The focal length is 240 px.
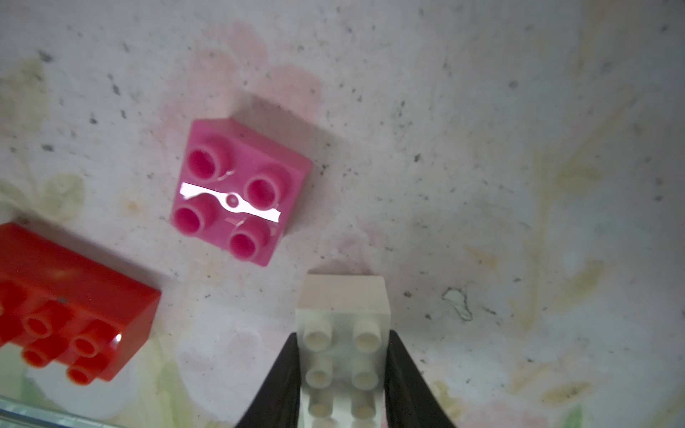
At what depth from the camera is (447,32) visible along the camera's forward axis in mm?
69

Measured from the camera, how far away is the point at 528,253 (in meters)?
0.091

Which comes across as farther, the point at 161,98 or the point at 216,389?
the point at 216,389

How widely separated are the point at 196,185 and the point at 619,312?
16.4 cm

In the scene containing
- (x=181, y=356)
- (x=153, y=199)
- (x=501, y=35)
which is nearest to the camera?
(x=501, y=35)

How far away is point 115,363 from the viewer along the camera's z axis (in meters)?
0.093

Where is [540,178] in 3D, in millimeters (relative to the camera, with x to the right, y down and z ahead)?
(69, -10, 82)

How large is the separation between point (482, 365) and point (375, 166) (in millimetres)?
100

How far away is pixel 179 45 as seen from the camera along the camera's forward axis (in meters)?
0.074

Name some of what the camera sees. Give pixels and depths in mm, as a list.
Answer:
- white brick (344, 307): 80 mm

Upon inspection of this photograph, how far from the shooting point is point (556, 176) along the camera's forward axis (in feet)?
0.267

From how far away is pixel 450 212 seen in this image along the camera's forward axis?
0.087 metres

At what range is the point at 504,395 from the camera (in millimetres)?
115

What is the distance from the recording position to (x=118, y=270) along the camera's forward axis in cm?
10.2

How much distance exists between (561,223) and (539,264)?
0.017m

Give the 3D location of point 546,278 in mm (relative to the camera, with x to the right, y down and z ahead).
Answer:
(81, 25, 94)

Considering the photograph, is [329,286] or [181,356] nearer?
[329,286]

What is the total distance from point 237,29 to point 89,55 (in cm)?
4.9
